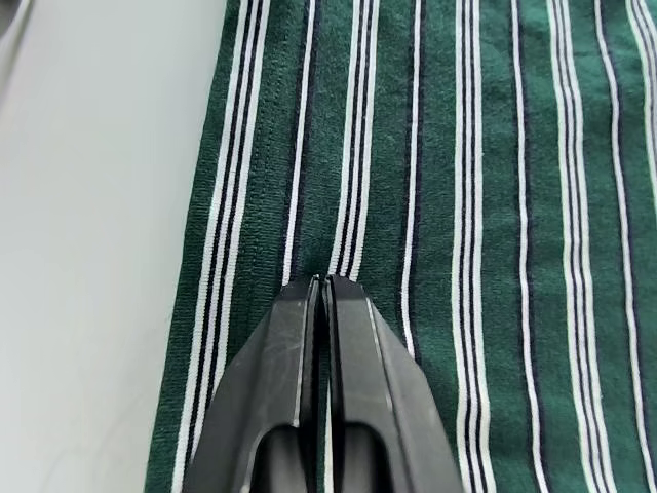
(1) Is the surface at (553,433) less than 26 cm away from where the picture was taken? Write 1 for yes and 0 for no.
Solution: 1
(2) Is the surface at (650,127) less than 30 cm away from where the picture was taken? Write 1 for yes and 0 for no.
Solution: 1
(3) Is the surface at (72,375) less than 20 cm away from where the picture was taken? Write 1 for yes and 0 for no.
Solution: 1
